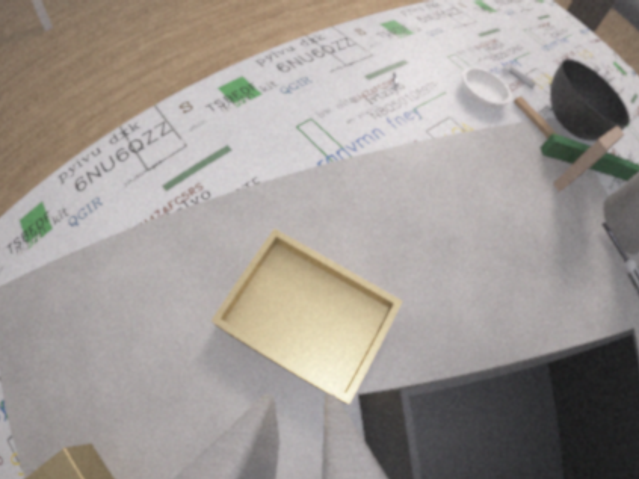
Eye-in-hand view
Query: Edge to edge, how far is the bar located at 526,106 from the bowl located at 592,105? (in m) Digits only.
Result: 0.02
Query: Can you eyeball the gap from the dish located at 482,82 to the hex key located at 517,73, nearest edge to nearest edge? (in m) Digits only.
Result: 0.04
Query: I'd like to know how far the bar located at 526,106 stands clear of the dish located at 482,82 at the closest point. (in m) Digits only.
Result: 0.01
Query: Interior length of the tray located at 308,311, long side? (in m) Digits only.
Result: 0.08
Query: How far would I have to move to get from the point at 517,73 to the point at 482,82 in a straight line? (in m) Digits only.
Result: 0.07
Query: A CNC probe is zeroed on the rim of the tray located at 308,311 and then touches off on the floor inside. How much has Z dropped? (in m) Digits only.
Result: 0.01
